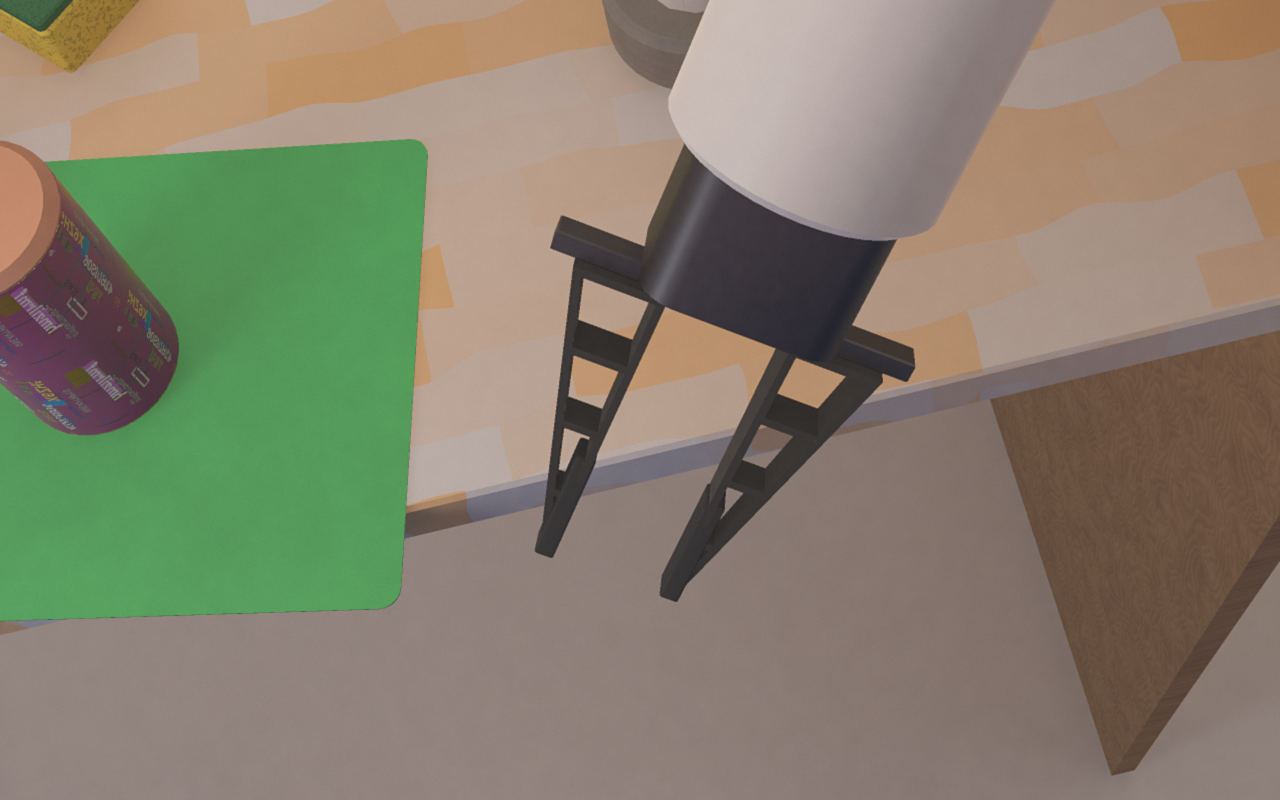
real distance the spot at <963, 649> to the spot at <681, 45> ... 94.4 centimetres
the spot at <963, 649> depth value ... 152.3 centimetres
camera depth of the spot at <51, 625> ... 163.5 centimetres
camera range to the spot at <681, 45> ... 69.3 centimetres
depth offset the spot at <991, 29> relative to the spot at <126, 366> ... -27.8 centimetres
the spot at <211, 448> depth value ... 68.2 centimetres
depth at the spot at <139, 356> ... 66.4 centimetres
